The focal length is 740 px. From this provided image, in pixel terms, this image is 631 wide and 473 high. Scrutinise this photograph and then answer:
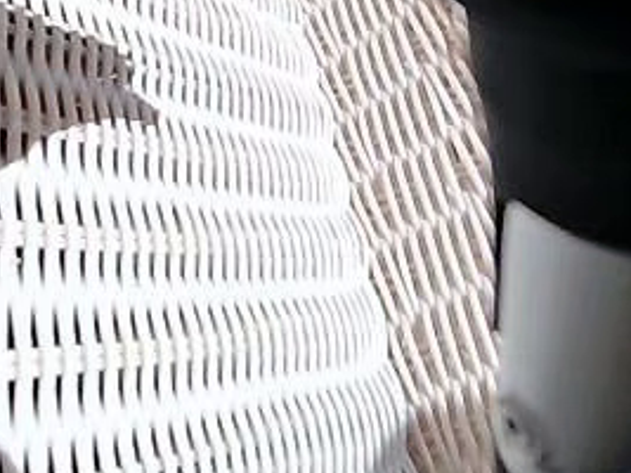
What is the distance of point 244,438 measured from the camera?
0.620 ft

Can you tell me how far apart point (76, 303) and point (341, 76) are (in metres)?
0.164

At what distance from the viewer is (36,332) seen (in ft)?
0.482

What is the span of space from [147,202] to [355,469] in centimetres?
9.8

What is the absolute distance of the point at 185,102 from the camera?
212 mm

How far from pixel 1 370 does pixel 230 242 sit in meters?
0.083

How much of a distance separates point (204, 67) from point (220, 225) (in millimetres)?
54

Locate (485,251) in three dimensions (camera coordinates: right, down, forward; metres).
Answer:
(0.054, 0.004, 0.261)

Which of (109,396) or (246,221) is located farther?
(246,221)

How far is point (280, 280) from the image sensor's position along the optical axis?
22.2 centimetres

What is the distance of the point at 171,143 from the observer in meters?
0.202

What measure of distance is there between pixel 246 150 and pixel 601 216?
0.171m

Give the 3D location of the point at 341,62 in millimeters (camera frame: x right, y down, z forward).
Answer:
(10, -68, 290)

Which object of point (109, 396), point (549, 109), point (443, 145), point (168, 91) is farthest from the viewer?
point (443, 145)

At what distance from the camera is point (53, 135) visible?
16.6 centimetres

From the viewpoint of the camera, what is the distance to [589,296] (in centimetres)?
7.3

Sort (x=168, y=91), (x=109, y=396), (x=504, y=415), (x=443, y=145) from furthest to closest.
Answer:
(x=443, y=145) > (x=168, y=91) > (x=109, y=396) > (x=504, y=415)

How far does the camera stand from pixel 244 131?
233 mm

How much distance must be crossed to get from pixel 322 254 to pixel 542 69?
186 millimetres

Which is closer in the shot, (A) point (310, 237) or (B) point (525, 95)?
(B) point (525, 95)

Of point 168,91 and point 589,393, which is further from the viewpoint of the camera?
point 168,91

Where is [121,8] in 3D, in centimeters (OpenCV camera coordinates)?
(-5.5, -6.6, 20.2)

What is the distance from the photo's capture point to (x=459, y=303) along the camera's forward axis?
0.260m
